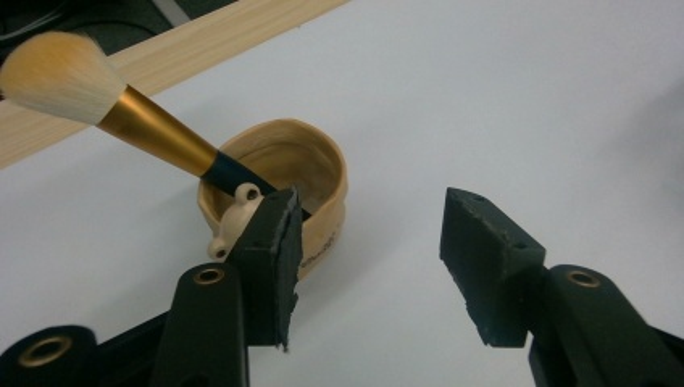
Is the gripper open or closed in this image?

The gripper is open.

Between the cup at pixel column 316, row 173 and the brush at pixel column 145, row 134, how far is it (cm)? Return JSON.

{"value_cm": 9.9}

Estimate the distance between the camera and the cup at pixel column 316, row 173. Answer in cm. Return JSON.

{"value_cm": 21.8}

Which one is closer up, pixel column 596, row 86 or the brush at pixel column 145, row 134? Return JSON.

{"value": "brush at pixel column 145, row 134"}

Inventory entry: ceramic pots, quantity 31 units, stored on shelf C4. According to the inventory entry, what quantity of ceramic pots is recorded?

31 units

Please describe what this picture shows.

The picture shows two black gripper fingers above a white surface, on which a soft-bristled brush with a gold and dark handle rests in a small tan container decorated with a little animal-like figure.

